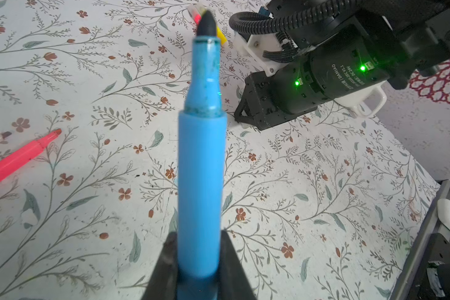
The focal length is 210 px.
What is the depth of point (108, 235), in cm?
20.9
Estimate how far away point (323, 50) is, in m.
0.200
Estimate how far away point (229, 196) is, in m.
0.277
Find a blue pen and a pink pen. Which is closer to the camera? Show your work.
Blue pen: pixel (201, 119), depth ≈ 5.9 cm
Pink pen: pixel (34, 150), depth ≈ 21.4 cm
Compare the depths: 5.9 < 21.4
Closer to the camera: blue pen
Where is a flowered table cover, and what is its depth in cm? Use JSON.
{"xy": [51, 46], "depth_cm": 29.9}
